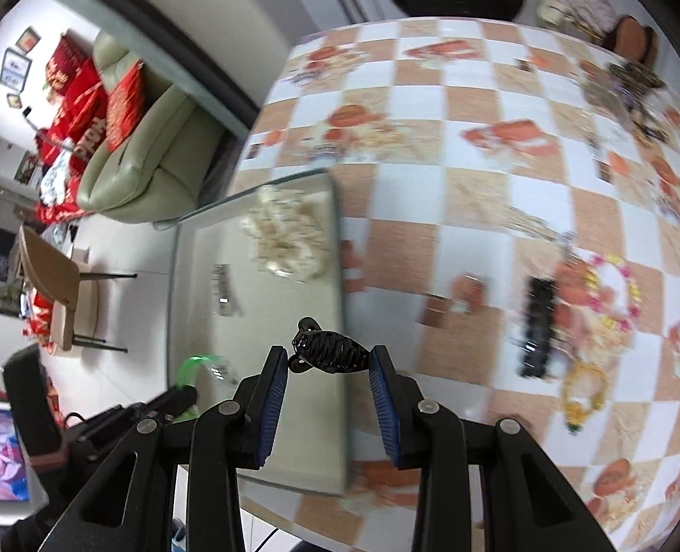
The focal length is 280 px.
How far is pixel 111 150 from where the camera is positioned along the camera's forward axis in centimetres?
97.6

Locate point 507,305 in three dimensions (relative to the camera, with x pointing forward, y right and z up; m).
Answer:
(0.201, 0.138, -0.023)

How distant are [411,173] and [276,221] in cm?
13.9

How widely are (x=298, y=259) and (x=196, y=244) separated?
0.182m

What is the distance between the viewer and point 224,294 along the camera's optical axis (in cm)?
29.4

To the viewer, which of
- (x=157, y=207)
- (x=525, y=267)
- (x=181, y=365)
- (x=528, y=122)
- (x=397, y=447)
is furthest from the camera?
(x=157, y=207)

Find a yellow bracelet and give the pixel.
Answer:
(583,391)

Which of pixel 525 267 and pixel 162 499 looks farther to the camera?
pixel 525 267

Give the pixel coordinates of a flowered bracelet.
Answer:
[617, 293]

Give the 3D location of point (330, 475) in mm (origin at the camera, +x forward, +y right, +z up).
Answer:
(212, -6, -183)

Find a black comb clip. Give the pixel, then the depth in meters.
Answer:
[537, 327], 0.179 meters

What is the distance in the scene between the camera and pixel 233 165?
1197mm

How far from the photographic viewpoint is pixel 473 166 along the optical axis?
0.237 metres

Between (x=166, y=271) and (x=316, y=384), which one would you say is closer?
(x=316, y=384)

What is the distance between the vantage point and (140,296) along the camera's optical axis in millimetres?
1274

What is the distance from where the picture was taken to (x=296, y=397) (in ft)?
0.790

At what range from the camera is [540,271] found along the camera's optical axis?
0.195 m

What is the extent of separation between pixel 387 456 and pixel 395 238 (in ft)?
0.638

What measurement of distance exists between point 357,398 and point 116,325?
71.16 inches

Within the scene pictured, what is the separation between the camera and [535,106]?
0.727 ft
